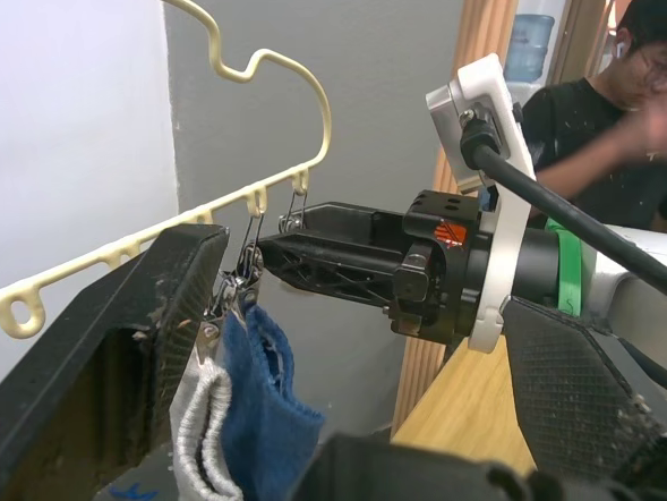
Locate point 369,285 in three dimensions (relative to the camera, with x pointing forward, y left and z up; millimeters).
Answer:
(180, -14, -14)

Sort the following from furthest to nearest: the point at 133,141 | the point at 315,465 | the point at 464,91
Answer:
the point at 133,141 > the point at 464,91 > the point at 315,465

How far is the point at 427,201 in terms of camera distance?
0.188m

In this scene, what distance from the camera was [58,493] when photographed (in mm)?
62

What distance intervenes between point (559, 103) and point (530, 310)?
3.313 ft

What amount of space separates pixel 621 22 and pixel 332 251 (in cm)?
101.3

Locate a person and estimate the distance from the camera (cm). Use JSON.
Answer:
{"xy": [624, 110], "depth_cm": 91.1}

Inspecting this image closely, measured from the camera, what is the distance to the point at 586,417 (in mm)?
74

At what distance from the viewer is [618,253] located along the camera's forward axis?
0.114m

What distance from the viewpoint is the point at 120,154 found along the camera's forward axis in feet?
2.469

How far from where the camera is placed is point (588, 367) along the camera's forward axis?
0.246 feet

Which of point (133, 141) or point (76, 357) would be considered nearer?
point (76, 357)

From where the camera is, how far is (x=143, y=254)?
0.257 feet

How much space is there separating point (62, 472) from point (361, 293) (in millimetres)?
132

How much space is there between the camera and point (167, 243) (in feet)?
0.268

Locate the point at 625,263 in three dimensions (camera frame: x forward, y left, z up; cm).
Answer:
(11.5, -7.7, -0.3)

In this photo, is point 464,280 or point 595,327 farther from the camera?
point 464,280

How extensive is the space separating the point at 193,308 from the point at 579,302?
0.472ft
